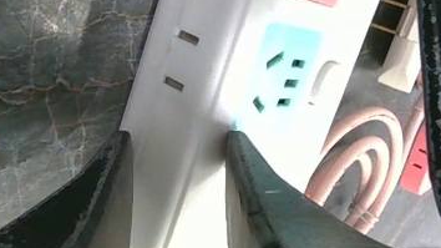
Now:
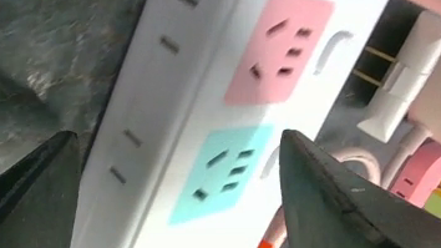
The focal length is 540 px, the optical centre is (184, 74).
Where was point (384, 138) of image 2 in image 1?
[406, 90]
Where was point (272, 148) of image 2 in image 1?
[317, 81]
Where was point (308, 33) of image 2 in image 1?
out of view
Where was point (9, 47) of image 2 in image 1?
out of view
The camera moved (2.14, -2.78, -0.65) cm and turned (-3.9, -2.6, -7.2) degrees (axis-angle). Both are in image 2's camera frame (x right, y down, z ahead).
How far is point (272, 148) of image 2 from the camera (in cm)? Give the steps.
Same point in image 1: (317, 81)
Lens distortion: small
Corrected for the turn = (317, 81) rotated by (3.9, 2.6, 7.2) degrees = (344, 63)
Parallax in y = 63 - 148 = -85 px
Pixels from centre = 63 - 74 = -11 px
Depth = (focal length * move down - pixels from centre * move ahead) / parallax = (540 * (-2.78) - (-11) * (-0.65)) / (-85) = (-1501.2 - 7.15) / (-85) = -1508.35 / (-85) = 17.7 cm
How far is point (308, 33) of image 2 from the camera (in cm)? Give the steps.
Same point in image 1: out of view, so can't triangulate
Estimated depth ≈ 15.5 cm
